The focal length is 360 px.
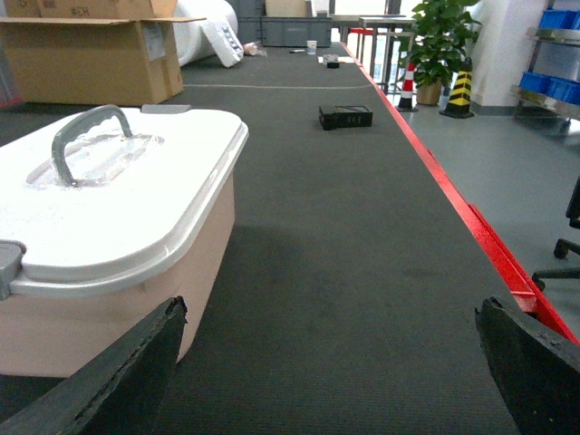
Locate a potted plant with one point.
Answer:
[439, 41]

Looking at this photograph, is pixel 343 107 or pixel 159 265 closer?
pixel 159 265

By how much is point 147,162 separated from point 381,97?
1.17 meters

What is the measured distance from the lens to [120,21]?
99.5 centimetres

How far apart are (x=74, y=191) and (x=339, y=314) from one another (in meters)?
0.28

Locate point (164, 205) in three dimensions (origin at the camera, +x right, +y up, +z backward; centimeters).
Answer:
(-10.0, 1.5, -27.5)

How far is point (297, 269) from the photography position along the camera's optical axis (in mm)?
463

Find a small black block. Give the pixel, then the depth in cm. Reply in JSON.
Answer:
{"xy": [344, 117], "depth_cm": 97.7}

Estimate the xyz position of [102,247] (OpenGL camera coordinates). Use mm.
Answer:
(-123, -14, -229)

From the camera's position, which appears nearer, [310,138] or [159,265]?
[159,265]

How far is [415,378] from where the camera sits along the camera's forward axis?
0.33 metres

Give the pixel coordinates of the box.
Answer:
(110, 300)

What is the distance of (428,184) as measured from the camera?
2.262 ft

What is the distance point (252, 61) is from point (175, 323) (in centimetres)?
234.0

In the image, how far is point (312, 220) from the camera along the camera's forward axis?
57.1cm

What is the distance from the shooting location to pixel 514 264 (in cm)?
47.0

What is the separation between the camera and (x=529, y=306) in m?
0.41

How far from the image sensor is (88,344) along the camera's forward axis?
0.28m

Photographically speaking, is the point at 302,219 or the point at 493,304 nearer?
the point at 493,304

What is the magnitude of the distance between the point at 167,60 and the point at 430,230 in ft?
3.68
